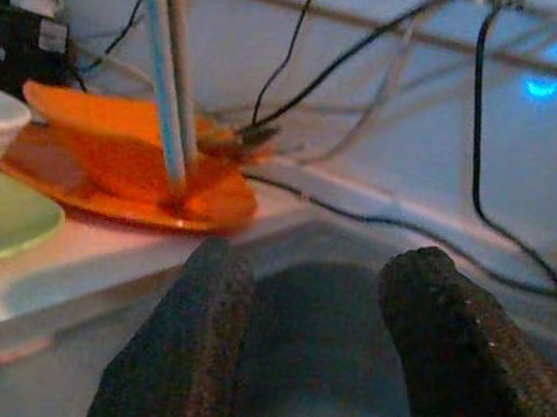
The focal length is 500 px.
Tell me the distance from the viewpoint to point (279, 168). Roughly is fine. 57 cm
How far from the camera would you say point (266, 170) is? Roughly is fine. 58 cm
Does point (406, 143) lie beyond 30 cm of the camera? yes
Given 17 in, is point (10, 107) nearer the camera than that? yes
